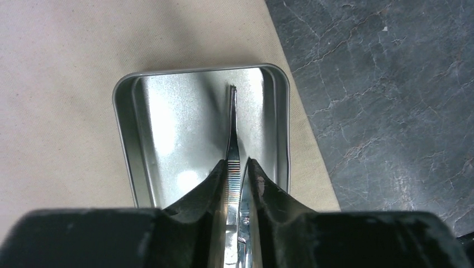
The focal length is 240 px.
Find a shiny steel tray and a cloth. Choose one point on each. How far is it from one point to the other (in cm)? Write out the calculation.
Shiny steel tray: at (170, 103), depth ≈ 14.6 cm
Cloth: at (74, 44), depth ≈ 13.0 cm
Gap in the image plane ≈ 5.7 cm
Depth gap = 14.6 − 13.0 = 1.6 cm
Total distance = √(gap in the image plane² + depth gap²) = √(5.7² + 1.6²) = 5.9 cm
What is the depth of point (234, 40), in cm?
13.8
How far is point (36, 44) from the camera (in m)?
0.128
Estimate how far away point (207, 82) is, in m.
0.144
